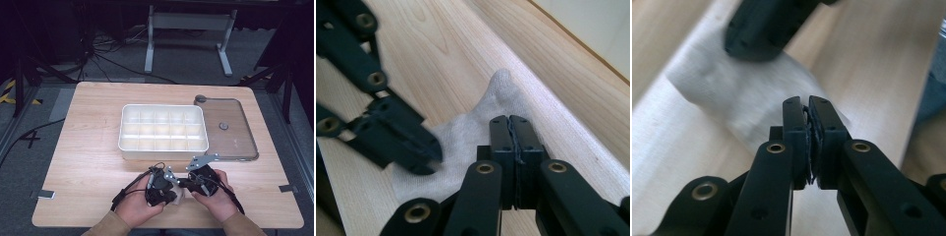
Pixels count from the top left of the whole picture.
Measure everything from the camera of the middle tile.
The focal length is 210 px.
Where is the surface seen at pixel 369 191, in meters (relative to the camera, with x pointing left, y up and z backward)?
(0.071, -0.051, -0.153)

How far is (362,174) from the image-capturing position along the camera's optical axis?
0.521 ft

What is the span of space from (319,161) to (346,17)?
0.222 m

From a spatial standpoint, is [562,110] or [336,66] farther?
[562,110]

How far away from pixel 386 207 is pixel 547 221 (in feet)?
0.395

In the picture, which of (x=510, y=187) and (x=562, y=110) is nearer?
(x=510, y=187)

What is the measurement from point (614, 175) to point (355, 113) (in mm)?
194

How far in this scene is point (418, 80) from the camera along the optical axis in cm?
17.9

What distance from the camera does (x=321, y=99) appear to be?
0.194 metres

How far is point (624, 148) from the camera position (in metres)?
0.127

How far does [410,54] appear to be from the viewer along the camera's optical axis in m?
0.192

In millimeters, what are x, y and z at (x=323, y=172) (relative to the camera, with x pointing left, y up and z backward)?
(156, -57, -235)

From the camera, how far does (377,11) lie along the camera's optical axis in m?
0.223

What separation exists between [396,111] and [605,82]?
0.139 meters

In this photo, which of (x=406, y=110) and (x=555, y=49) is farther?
(x=555, y=49)

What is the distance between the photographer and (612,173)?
12.3 cm

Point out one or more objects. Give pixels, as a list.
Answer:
- small white cloth (478, 128)

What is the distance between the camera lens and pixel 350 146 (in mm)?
88
